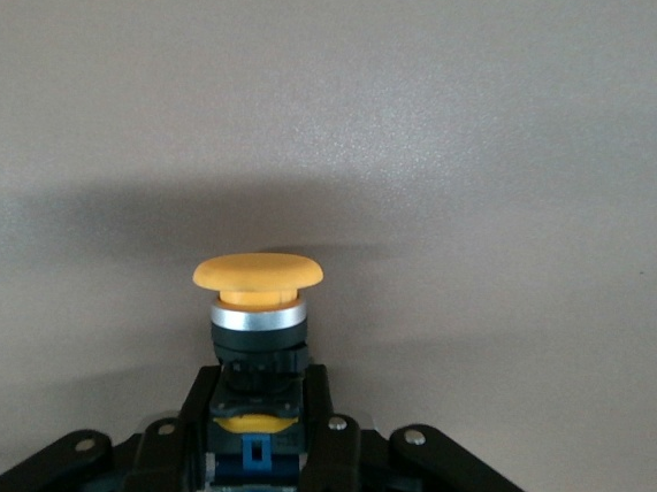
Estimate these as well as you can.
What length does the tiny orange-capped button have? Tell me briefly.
I'd put the tiny orange-capped button at 0.038 m.
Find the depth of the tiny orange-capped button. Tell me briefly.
About 0.132 m.
